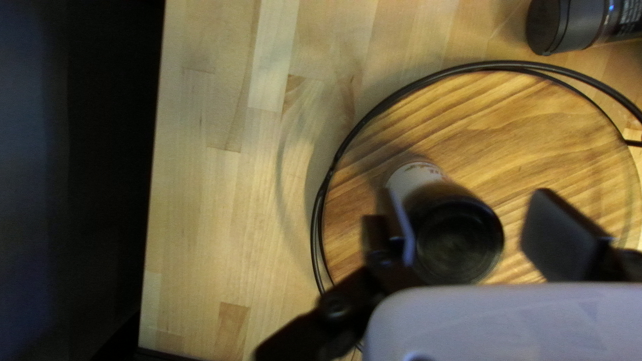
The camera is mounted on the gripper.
**Question:** How much distance separates the camera from the round tray @ (509, 120)?
a: 24.0 centimetres
b: 50.2 centimetres
**Answer:** a: 24.0 centimetres

**Question:** I want to know how far the spot at pixel (89, 49) is from the camera.
a: 67.7 centimetres
b: 39.7 centimetres
**Answer:** b: 39.7 centimetres

**Question:** Depth estimate for the spot at pixel (405, 124), please.
a: 11.0 centimetres
b: 16.4 centimetres
c: 24.5 centimetres
**Answer:** c: 24.5 centimetres

**Question:** What is the distance between the camera and the spot at pixel (122, 109)?
a: 46.4 centimetres
b: 78.0 centimetres
**Answer:** a: 46.4 centimetres

